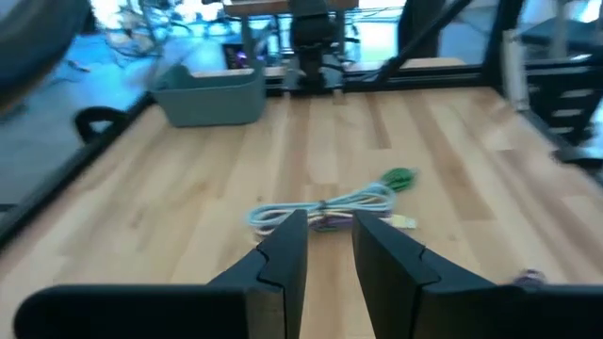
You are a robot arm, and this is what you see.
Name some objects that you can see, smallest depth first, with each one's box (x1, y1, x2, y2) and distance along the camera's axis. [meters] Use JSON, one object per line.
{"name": "small dark purple object", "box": [513, 269, 546, 287], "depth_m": 0.282}
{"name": "coiled light blue cable", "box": [247, 183, 396, 236], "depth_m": 0.363}
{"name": "green object", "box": [381, 168, 417, 192], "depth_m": 0.406}
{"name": "gray plastic bin", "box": [150, 60, 266, 127], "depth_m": 0.554}

